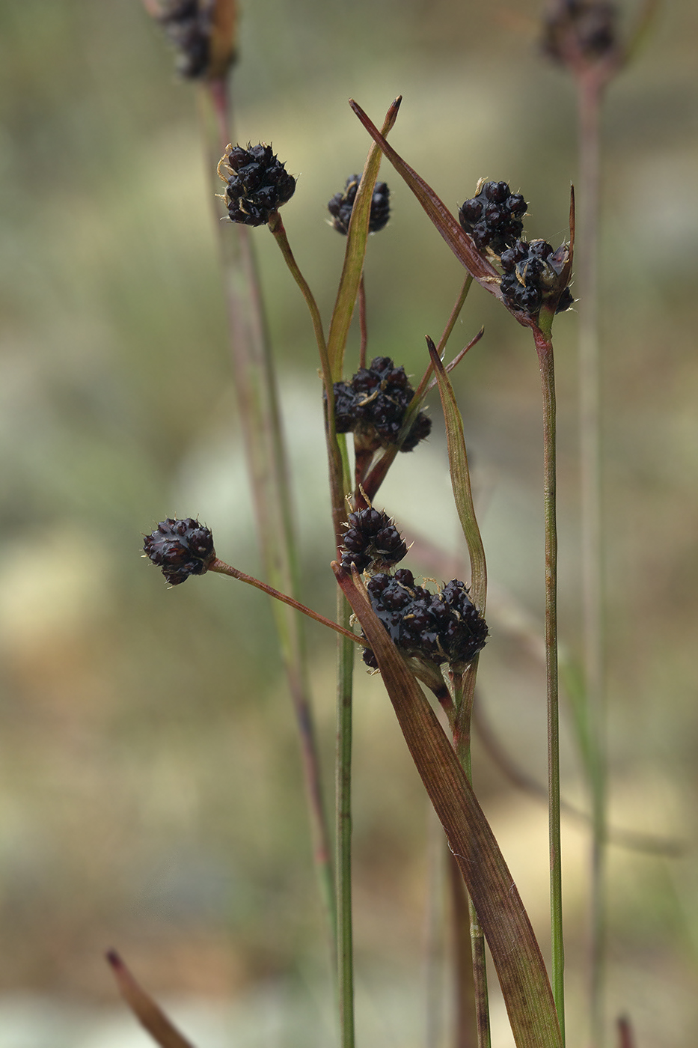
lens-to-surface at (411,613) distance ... 121 millimetres
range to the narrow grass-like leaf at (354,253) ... 133 millimetres
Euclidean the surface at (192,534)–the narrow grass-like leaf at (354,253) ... 30 millimetres
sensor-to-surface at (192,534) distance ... 128 millimetres
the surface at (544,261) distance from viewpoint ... 120 millimetres
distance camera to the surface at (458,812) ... 123 millimetres
